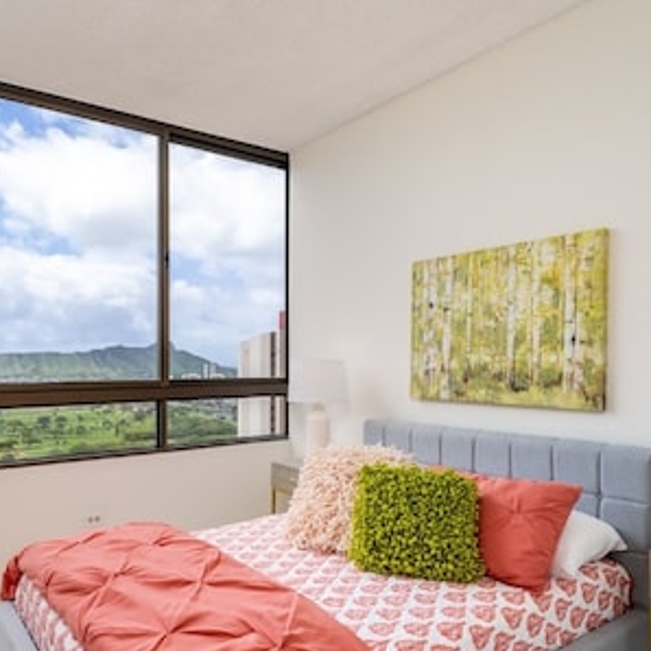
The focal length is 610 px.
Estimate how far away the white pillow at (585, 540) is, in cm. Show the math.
Edge pixels: (557, 545), (626, 545)
Real size ≈ 26.7 cm
Size in the image = 626 − 557 = 69 px
Depth = focal length × real size ÷ size in the image = 610 × 26.7 ÷ 69 = 236.0 cm
